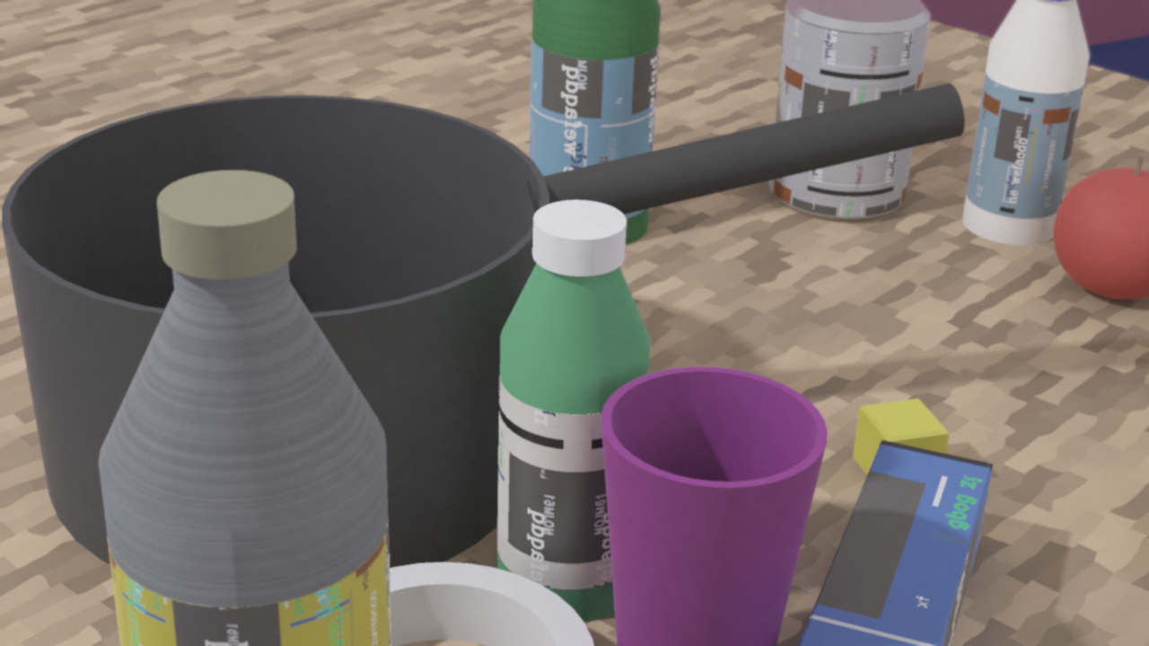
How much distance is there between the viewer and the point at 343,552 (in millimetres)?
397

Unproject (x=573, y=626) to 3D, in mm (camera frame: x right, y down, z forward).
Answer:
(0, 100, 555)

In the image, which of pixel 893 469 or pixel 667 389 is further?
pixel 893 469

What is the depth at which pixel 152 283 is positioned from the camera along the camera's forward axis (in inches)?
28.39

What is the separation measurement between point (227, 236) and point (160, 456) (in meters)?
0.06

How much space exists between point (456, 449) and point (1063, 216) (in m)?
0.36

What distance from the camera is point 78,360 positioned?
572mm

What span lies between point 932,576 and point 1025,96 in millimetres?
356

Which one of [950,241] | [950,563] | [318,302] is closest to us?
[950,563]

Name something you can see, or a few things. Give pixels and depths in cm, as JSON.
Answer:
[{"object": "can", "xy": [842, 74], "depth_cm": 85.2}]

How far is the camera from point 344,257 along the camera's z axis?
74.8cm

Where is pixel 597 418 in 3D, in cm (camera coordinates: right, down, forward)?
(0.8, 3.1, 55.4)

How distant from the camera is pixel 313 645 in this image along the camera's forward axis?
1.319 feet

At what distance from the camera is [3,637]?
578 millimetres

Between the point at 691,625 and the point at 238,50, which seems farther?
the point at 238,50

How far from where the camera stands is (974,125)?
1.02m

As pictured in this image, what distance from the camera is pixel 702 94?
1053mm

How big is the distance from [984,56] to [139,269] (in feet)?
2.10
